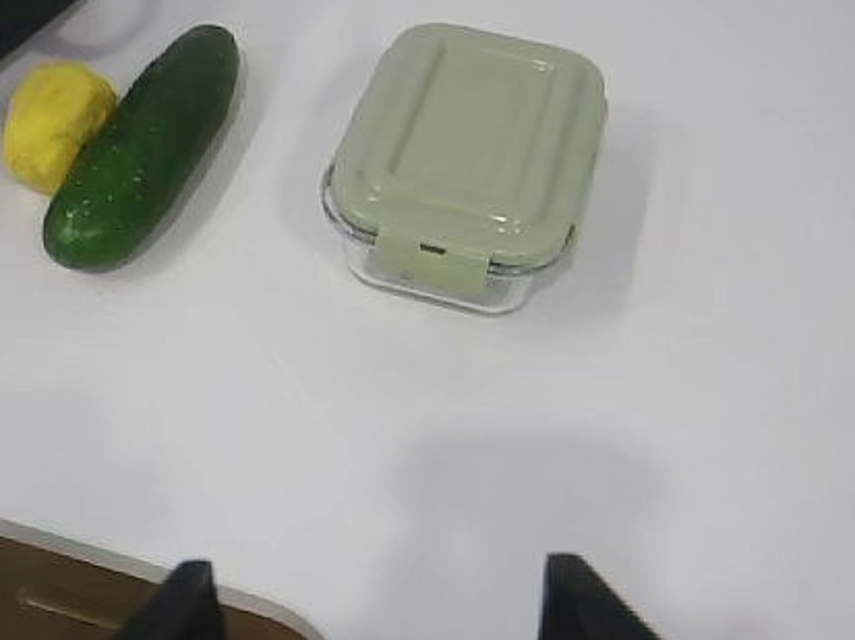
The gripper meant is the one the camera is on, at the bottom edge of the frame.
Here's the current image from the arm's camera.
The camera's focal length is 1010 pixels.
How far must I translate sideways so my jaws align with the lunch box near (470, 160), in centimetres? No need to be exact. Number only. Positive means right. +5
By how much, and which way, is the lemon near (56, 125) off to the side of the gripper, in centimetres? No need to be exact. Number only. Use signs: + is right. -14
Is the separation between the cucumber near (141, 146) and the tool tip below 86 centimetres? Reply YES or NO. YES
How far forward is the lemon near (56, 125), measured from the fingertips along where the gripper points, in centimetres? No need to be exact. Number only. 37
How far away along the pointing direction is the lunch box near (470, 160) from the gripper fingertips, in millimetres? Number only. 340
